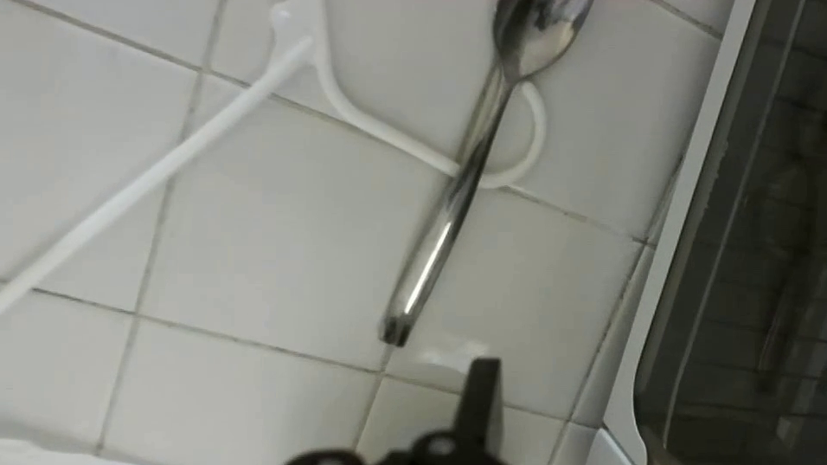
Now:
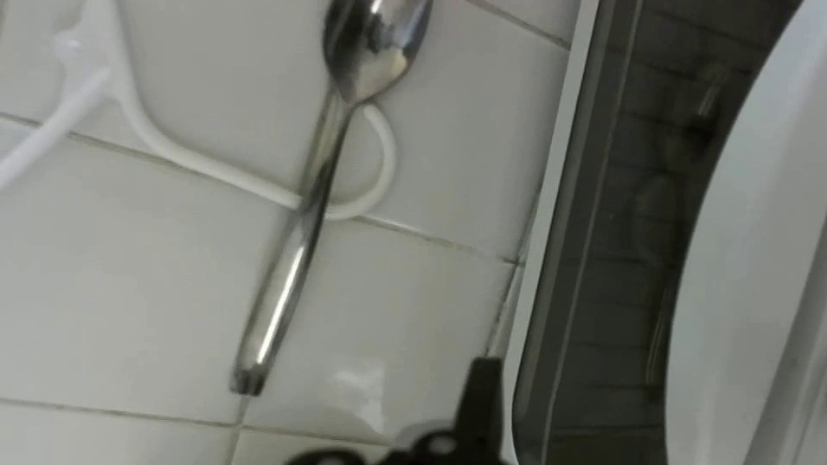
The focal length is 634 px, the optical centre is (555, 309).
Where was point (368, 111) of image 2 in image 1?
[525, 88]
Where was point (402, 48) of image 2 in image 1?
[571, 23]
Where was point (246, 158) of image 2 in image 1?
[415, 125]
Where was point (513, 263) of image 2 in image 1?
[641, 243]
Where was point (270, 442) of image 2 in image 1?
[405, 391]
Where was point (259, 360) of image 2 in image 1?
[406, 311]
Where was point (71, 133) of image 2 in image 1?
[273, 95]
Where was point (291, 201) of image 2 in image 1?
[450, 168]
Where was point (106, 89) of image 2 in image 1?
[307, 56]
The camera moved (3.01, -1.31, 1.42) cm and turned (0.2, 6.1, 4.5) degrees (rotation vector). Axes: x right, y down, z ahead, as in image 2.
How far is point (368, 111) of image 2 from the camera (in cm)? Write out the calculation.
In image 1: (525, 88)
Lens distortion: small
Corrected for the turn = (525, 88) rotated by (-0.2, -6.1, -4.5) degrees = (439, 94)
Parallax in x = 439 − 368 = 71 px
Pixels from centre = 439 − 555 = -116 px
Depth = (focal length × move right − pixels from centre × move ahead) ÷ parallax = (634 × 3.01 − (-116) × 1.42) ÷ 71 = (1908.34 − (-164.72)) ÷ 71 = 2073.06 ÷ 71 = 29.2 cm
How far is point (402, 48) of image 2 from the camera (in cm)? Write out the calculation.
In image 1: (571, 23)
Lens distortion: small
Corrected for the turn = (571, 23) rotated by (-0.2, -6.1, -4.5) degrees = (481, 27)
Parallax in x = 481 − 402 = 79 px
Pixels from centre = 481 − 555 = -74 px
Depth = (focal length × move right − pixels from centre × move ahead) ÷ parallax = (634 × 3.01 − (-74) × 1.42) ÷ 79 = (1908.34 − (-105.08)) ÷ 79 = 2013.42 ÷ 79 = 25.5 cm
